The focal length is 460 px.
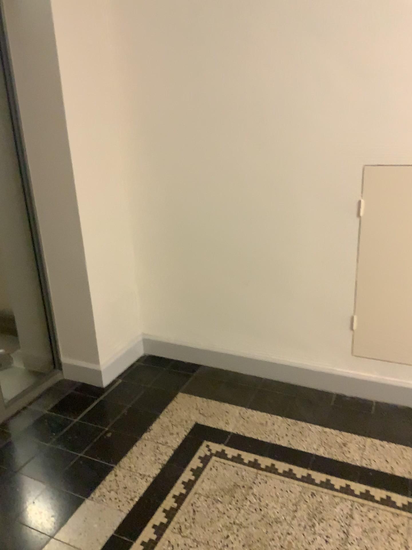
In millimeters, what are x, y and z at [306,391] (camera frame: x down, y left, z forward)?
(681, -568, 2562)

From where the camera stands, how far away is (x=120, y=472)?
6.72 feet

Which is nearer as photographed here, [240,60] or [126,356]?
[240,60]

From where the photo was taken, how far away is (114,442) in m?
2.25

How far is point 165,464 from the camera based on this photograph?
6.84ft

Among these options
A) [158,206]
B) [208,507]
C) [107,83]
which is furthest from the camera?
[158,206]

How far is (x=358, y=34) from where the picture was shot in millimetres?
1991

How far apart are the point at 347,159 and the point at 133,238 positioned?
132cm

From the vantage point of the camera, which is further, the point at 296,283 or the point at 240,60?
the point at 296,283

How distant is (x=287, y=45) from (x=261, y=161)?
1.78 feet

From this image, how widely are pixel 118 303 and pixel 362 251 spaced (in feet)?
4.62

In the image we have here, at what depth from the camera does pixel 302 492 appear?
1.89 meters

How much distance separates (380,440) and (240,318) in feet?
3.16

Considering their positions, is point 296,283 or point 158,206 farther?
point 158,206

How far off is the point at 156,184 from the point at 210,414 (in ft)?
4.34

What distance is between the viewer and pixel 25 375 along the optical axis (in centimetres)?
292

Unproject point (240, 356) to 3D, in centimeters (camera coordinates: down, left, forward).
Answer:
(53, -21, 276)

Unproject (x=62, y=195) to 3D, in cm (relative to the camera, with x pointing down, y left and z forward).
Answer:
(-39, 76, 244)

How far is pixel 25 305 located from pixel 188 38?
181cm

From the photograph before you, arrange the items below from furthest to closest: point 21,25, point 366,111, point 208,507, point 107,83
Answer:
point 107,83 > point 21,25 > point 366,111 > point 208,507

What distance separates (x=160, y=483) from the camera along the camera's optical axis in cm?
197

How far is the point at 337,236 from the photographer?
2287 millimetres

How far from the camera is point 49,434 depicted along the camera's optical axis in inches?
91.7
